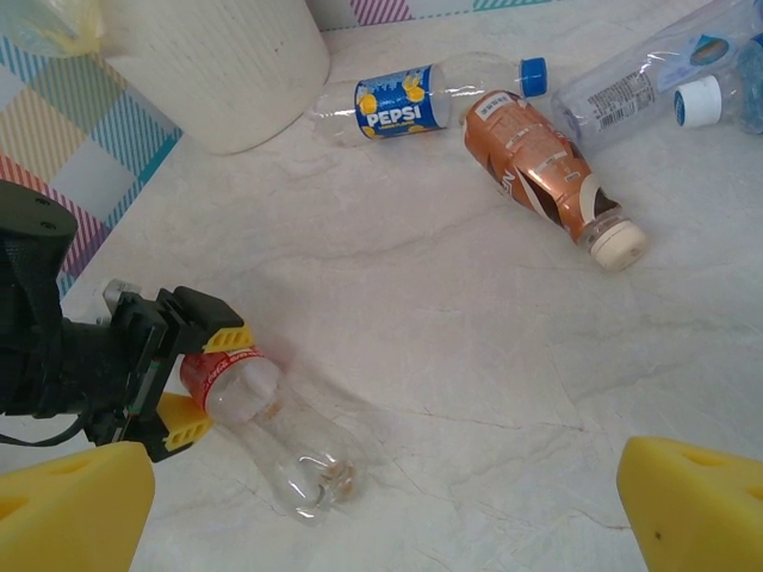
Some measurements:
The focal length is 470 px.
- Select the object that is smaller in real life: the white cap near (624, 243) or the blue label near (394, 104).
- the white cap
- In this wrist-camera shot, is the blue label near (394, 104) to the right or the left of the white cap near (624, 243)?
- left
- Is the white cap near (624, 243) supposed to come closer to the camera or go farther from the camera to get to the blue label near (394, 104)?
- farther
